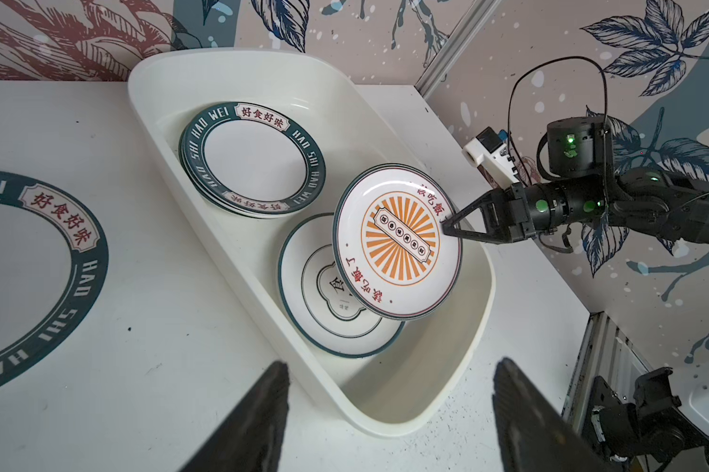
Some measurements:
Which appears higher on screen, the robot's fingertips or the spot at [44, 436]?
In the picture, the robot's fingertips appear higher than the spot at [44, 436].

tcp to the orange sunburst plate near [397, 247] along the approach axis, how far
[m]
Projected onto the approach axis, the distance from the fingertips to the orange sunburst plate near [397, 247] comes to 0.279 m.

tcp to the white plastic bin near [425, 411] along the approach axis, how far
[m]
Projected onto the approach axis, the distance from the fingertips to the white plastic bin near [425, 411] comes to 0.116 m.

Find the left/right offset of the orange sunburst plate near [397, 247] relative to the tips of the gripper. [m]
To line the gripper up with the orange sunburst plate near [397, 247], it needs to move 0.014 m right.

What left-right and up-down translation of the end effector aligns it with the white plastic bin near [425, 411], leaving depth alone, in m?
You point straight at the white plastic bin near [425, 411] after moving 0.034 m right and 0.213 m down.

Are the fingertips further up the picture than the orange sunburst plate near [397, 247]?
No.

